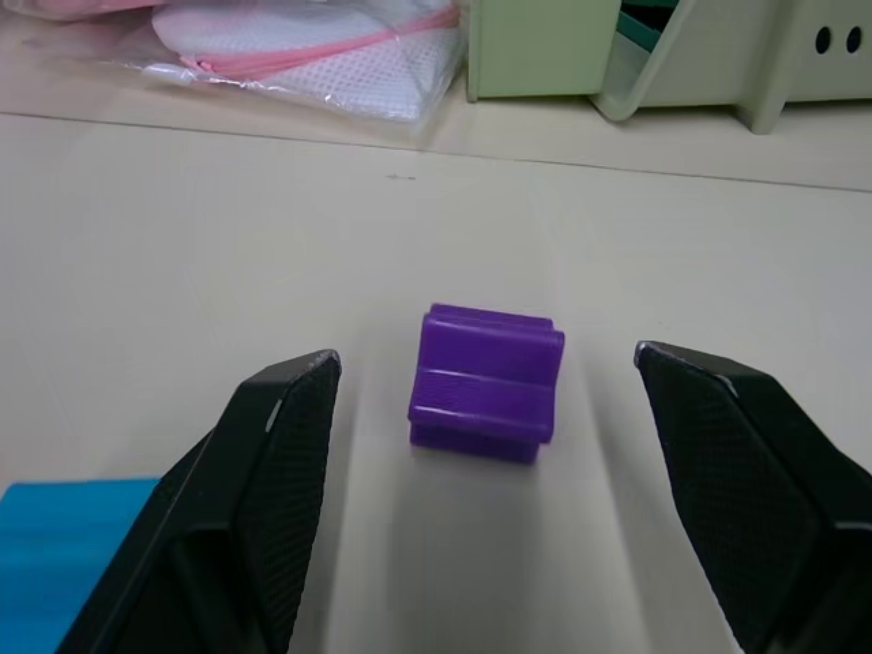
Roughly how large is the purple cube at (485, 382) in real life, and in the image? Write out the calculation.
Real span ≈ 3.4 cm
Edge pixels: (476, 454), (495, 313)
Apparent span = √((495 - 476)² + (454 - 313)²) = 142 px
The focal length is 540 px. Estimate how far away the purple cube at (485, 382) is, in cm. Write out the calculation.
Depth = focal length × real span / apparent span = 540 × 3.4 / 142 = 12.9 cm
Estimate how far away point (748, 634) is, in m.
0.07
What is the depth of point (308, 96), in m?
0.24
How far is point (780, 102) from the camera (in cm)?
24.6
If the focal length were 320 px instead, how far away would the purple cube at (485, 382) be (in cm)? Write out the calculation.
Depth = focal length × real span / apparent span = 320 × 3.4 / 142 = 7.7 cm
